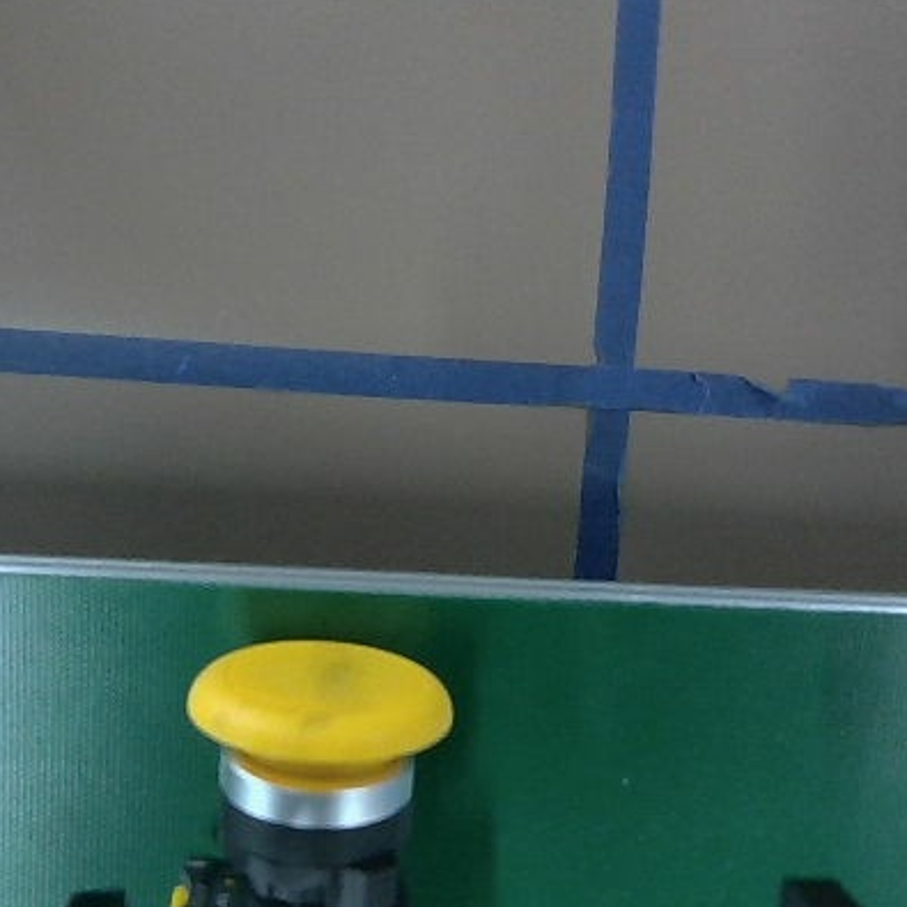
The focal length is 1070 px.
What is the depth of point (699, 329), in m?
0.250
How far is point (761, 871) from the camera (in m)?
0.188
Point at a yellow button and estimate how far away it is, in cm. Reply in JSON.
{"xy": [320, 715], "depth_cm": 16.2}
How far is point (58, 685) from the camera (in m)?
0.182
